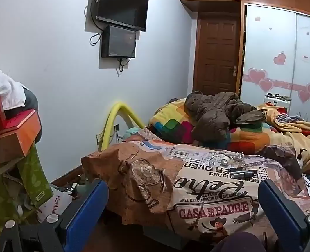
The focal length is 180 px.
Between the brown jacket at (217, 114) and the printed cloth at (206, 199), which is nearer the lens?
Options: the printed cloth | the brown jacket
the printed cloth

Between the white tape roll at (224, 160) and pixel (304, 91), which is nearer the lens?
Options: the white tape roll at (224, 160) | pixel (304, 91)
the white tape roll at (224, 160)

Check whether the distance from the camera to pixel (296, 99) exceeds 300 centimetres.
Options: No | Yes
No

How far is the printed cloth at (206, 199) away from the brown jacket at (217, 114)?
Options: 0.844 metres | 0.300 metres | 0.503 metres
0.503 metres

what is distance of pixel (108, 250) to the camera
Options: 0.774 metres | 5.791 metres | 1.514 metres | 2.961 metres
0.774 metres

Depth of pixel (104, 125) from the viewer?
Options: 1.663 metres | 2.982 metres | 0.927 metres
1.663 metres

